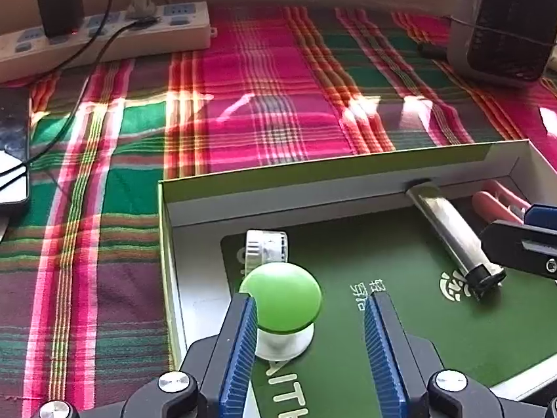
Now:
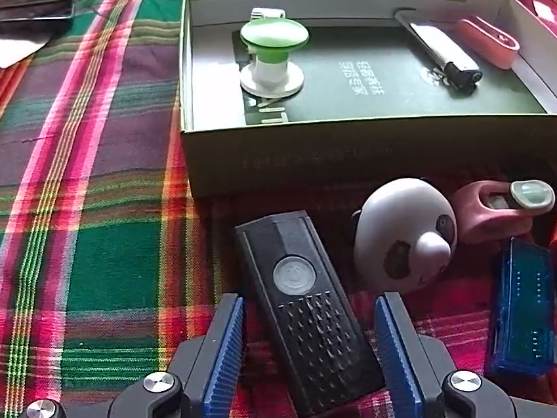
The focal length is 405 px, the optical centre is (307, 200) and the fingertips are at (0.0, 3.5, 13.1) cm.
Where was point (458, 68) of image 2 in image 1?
[482, 276]
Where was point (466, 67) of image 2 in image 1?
[489, 273]
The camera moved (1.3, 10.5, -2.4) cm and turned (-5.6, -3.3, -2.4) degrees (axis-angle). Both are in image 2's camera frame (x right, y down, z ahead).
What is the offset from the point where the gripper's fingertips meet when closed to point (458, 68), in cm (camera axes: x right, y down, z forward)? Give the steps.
Same point in image 1: (482, 276)
Lens distortion: too large to triangulate
Estimated depth ≈ 22.3 cm
Right of the camera ≈ 9.1 cm
Down from the camera ≈ -7.9 cm
From the fingertips = (right, down, depth) − fingertips = (9.1, -7.9, 22.3) − (0.0, 3.5, 13.1) = (9.1, -11.4, 9.2) cm
Between the fingers? no
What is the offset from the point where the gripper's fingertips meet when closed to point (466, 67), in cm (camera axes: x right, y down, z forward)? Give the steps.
Same point in image 1: (489, 273)
Lens distortion: too large to triangulate
Estimated depth ≈ 22.4 cm
Right of the camera ≈ 9.7 cm
Down from the camera ≈ -8.1 cm
From the fingertips = (right, down, depth) − fingertips = (9.7, -8.1, 22.4) − (0.0, 3.5, 13.1) = (9.7, -11.6, 9.3) cm
Between the fingers? no
